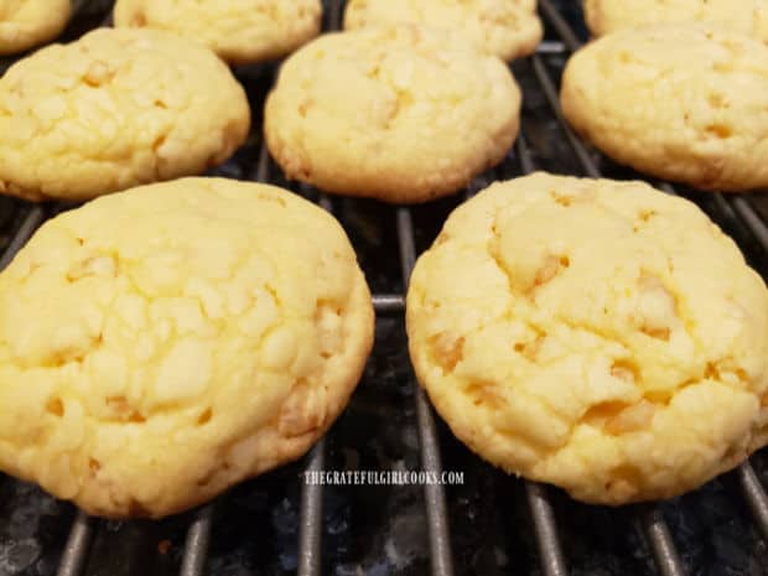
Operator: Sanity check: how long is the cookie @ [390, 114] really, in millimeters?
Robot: It's 60 mm long.
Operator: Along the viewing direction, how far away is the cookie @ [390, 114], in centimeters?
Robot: Roughly 23.8 cm.
